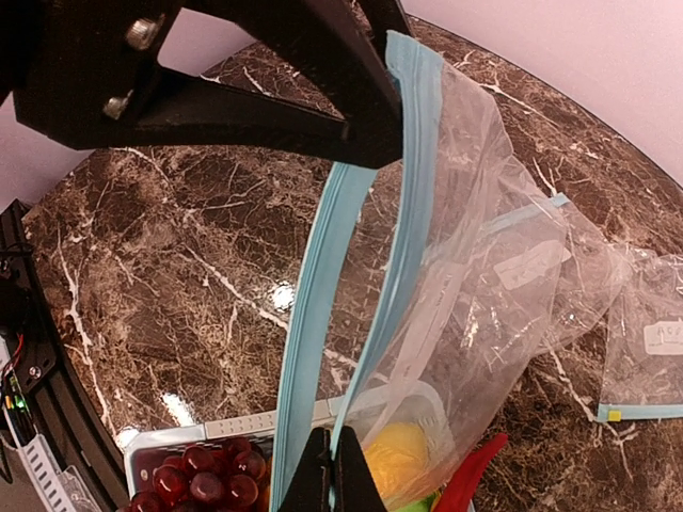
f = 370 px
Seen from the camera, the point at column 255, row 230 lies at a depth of 14.1 inches.
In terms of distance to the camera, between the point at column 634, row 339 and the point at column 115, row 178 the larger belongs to the point at column 115, row 178.
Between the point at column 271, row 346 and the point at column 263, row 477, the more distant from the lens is the point at column 271, row 346.
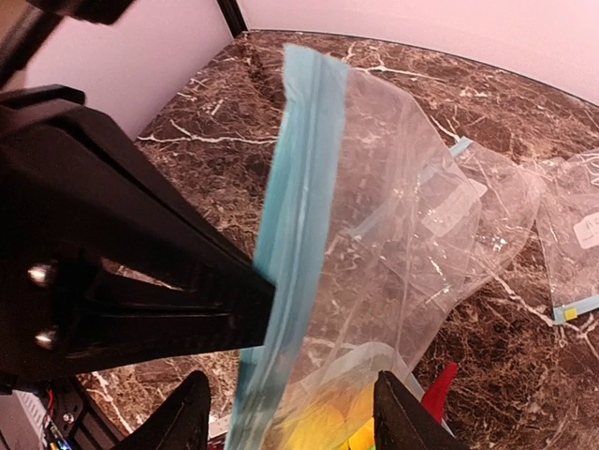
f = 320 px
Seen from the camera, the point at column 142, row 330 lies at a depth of 3.0 inches.
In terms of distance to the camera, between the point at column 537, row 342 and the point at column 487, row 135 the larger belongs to the point at column 487, row 135.
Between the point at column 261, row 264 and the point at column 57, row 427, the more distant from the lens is the point at column 57, row 427.
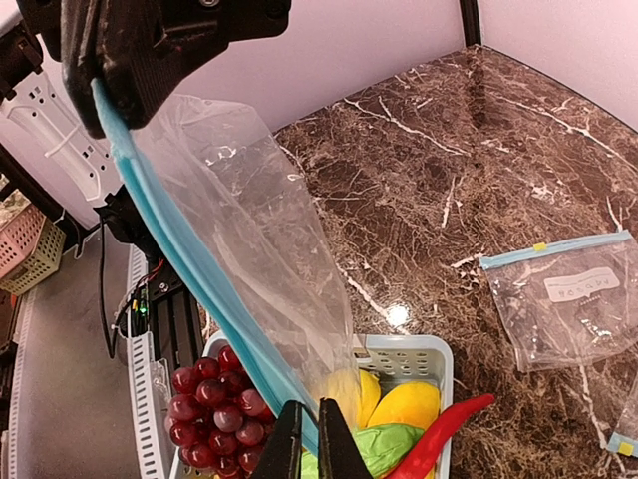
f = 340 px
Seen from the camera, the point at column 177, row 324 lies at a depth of 16.6 inches.
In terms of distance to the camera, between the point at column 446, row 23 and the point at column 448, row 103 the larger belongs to the point at column 446, row 23.
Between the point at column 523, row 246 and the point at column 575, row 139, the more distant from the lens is the point at column 575, row 139.
